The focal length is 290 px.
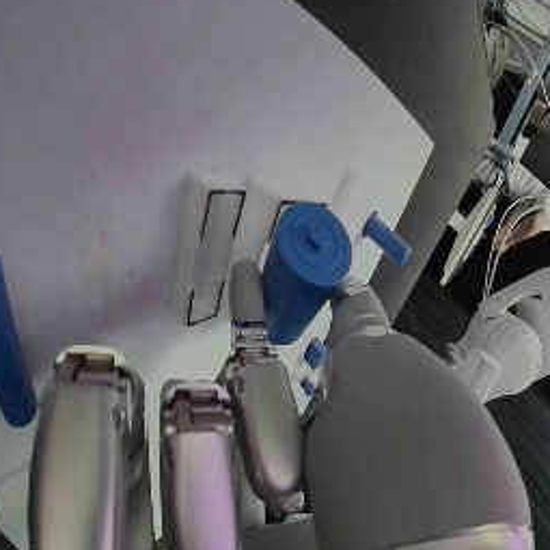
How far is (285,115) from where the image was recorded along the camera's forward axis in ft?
0.427

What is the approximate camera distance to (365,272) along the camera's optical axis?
0.315 metres

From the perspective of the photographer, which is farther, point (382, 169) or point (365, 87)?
point (382, 169)

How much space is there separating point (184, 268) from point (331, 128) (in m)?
0.098

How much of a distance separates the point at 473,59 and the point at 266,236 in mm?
299

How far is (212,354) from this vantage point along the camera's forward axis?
0.181 meters

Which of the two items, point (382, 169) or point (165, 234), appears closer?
point (165, 234)

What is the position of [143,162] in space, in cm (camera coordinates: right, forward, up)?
(-4.5, 9.5, 3.2)

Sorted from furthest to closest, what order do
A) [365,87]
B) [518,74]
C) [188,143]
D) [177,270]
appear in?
1. [518,74]
2. [365,87]
3. [177,270]
4. [188,143]

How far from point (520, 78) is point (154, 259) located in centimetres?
274.5

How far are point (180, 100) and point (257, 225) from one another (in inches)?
2.12

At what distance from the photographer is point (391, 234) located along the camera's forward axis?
225 mm

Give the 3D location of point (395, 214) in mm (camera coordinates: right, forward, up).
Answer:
(127, 295, 55)

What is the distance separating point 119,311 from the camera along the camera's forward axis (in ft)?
0.374

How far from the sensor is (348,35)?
0.429ft

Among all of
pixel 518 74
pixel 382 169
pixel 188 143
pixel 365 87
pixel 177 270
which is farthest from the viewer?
pixel 518 74

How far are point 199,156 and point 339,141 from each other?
0.091 meters

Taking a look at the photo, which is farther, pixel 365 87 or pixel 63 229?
pixel 365 87

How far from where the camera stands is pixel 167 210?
11.1 cm

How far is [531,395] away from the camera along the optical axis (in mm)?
1789

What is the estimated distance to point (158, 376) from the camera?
15.0 cm

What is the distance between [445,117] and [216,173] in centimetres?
28.0

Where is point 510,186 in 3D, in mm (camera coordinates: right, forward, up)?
(1019, 1026, 371)
